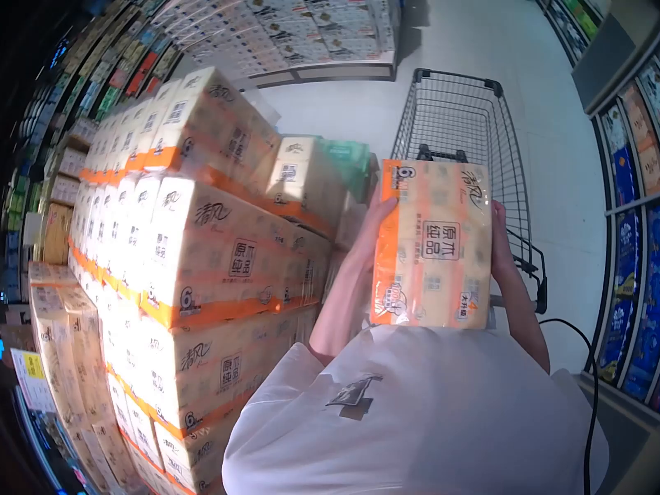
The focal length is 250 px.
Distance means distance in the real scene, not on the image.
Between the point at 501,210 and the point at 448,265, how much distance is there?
0.166m

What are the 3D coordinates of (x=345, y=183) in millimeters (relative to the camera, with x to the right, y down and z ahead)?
(50, -209, 817)

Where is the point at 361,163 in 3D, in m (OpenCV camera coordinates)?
(0.109, -0.306, 0.880)

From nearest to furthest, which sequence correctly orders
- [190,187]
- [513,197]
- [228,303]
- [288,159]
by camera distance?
[190,187] → [228,303] → [288,159] → [513,197]

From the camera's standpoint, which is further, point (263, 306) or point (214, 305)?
point (263, 306)

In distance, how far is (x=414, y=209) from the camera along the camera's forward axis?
1.316 feet

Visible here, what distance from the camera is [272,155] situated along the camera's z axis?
22.50 inches

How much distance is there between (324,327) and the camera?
44.6 cm

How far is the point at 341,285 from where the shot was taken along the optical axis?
0.446 meters

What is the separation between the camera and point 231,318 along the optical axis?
1.350ft

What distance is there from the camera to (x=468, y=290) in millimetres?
360

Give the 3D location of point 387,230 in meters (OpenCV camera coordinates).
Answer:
(0.094, -0.028, 0.412)

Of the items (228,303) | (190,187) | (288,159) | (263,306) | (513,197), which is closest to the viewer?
(190,187)

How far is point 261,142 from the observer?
51.5cm

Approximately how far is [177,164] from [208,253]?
5.90 inches

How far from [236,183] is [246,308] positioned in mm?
244

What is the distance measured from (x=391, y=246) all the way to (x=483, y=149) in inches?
35.74

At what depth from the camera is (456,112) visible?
0.947 meters

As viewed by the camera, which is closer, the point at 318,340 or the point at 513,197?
the point at 318,340

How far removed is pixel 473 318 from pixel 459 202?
19.4 cm

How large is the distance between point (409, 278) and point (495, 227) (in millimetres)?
186

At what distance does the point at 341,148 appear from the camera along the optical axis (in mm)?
888

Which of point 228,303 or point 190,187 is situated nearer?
point 190,187
